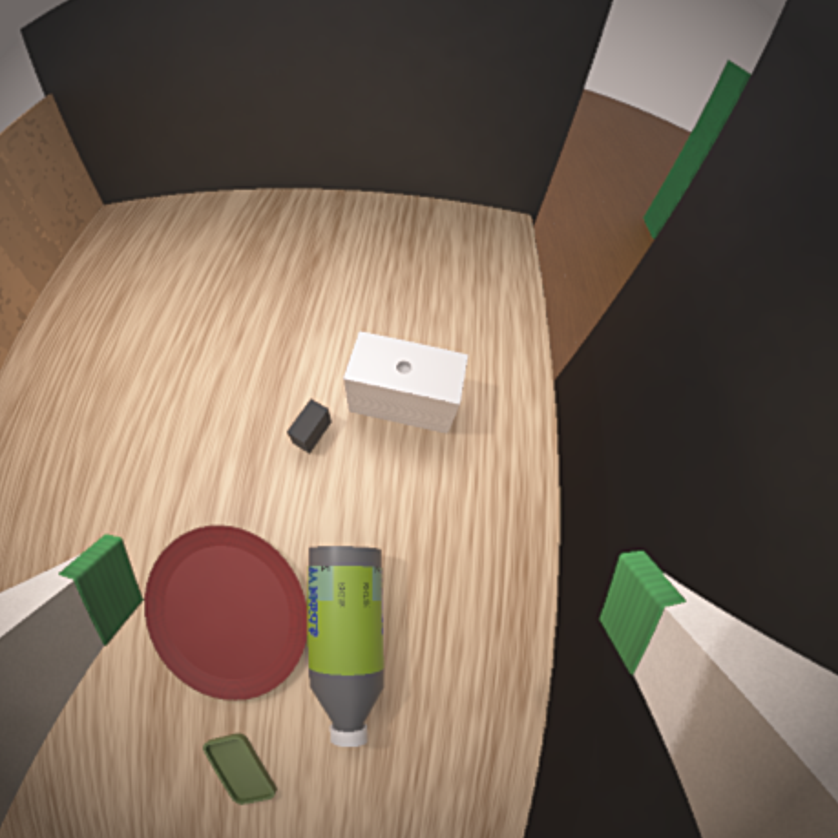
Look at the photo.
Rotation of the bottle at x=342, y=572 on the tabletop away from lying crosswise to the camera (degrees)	88 deg
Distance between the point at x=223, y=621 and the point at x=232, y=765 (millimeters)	147 millimetres
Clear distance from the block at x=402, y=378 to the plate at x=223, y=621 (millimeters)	148 millimetres
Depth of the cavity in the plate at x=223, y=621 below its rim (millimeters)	10 millimetres
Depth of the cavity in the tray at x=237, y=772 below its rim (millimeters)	8 millimetres
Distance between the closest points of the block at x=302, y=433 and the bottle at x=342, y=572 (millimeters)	92 millimetres
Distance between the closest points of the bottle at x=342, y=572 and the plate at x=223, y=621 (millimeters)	7 millimetres
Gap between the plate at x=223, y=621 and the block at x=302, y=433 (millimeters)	91 millimetres
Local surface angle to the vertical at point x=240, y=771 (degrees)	90 deg
